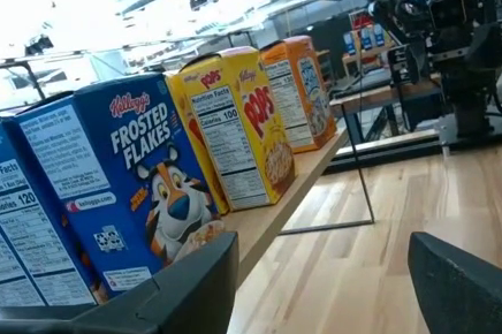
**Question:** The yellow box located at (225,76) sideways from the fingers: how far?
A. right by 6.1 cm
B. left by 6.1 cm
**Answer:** B

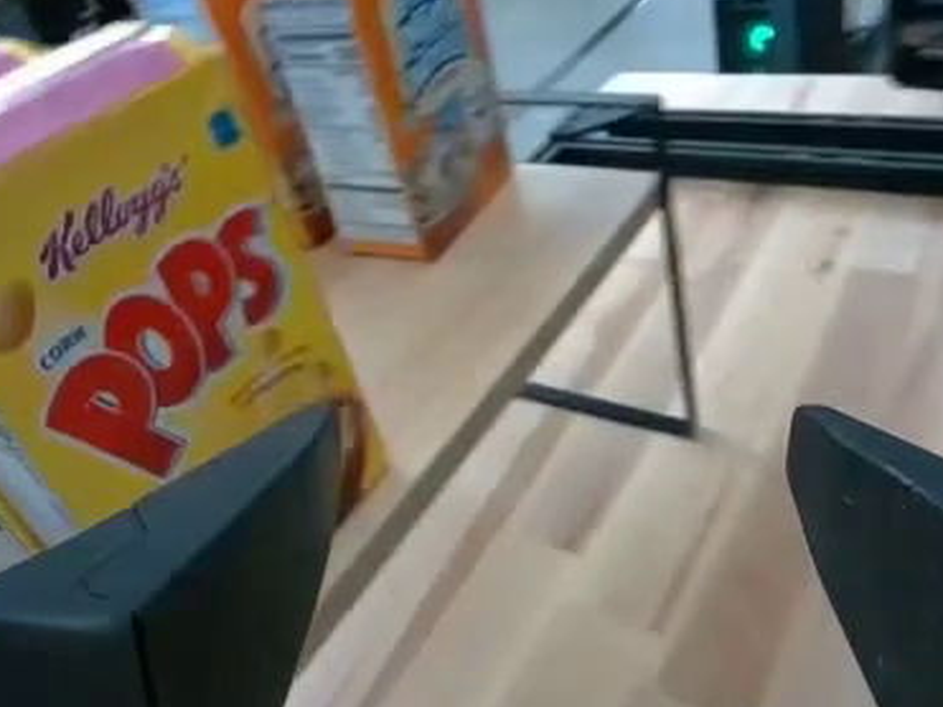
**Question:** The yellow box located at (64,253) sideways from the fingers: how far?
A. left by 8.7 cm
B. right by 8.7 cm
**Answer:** A

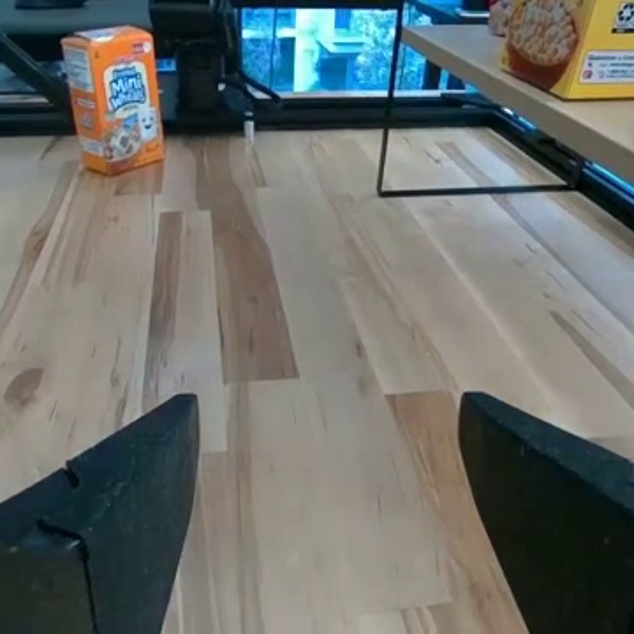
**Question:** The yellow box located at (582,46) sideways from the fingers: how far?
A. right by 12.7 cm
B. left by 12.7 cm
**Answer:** A

